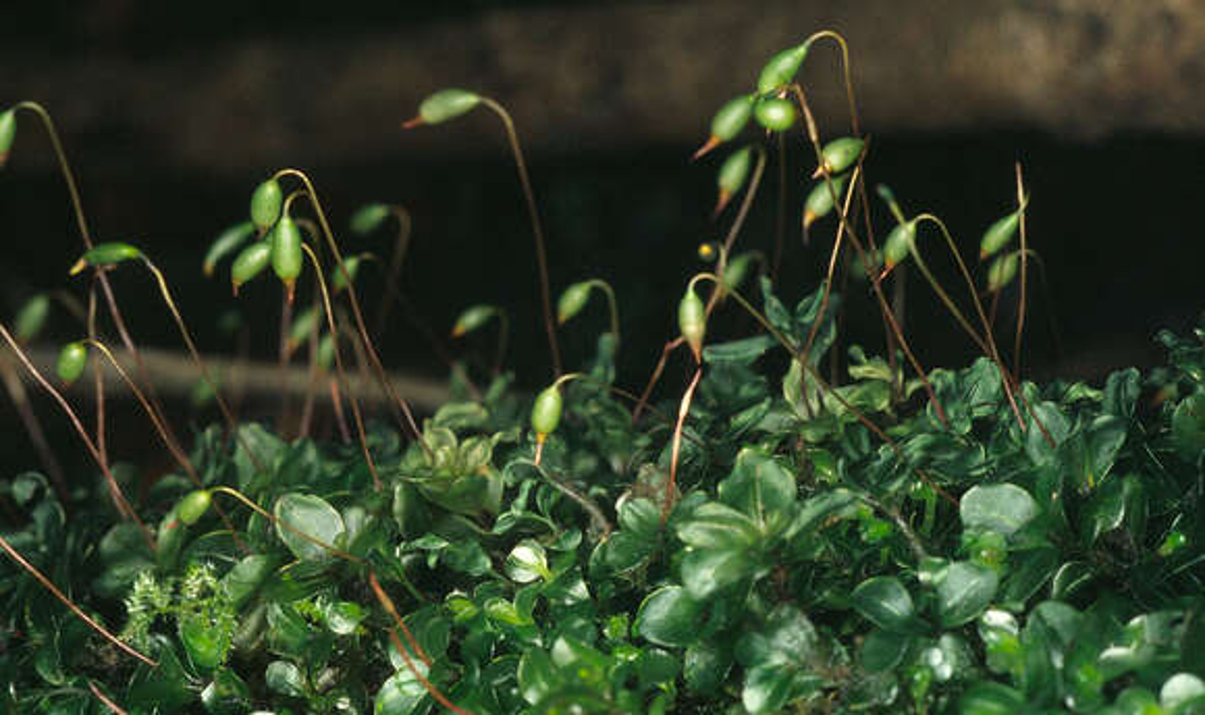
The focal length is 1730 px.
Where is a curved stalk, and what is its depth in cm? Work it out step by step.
Location: (863, 252)
Endpoints: (796, 86), (946, 427)
Apparent span = √((946 − 796)² + (427 − 86)²) = 373 px
Actual span ≈ 1.8 cm
Distance from the camera = focal length × actual span / apparent span = 1730 × 1.8 / 373 = 8.3 cm
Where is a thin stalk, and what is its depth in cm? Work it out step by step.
Location: (98, 273)
Endpoints: (36, 102), (106, 456)
Apparent span = √((106 − 36)² + (456 − 102)²) = 361 px
Actual span ≈ 1.9 cm
Distance from the camera = focal length × actual span / apparent span = 1730 × 1.9 / 361 = 9.1 cm
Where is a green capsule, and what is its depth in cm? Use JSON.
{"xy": [287, 252], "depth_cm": 7.9}
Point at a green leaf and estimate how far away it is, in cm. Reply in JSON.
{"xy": [998, 508], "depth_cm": 7.5}
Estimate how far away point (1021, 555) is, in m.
0.075
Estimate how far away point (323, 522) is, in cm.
8.2
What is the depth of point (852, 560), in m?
0.078
